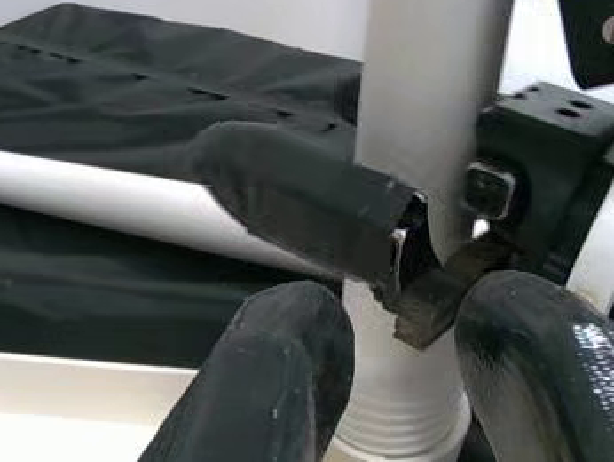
Going straight from the surface at (162, 242) to the surface at (442, 111) covers 23.7 cm.
The camera sees the surface at (313, 388) at a depth of 7.6 cm.
The surface at (487, 214) is at a depth of 17.6 cm.
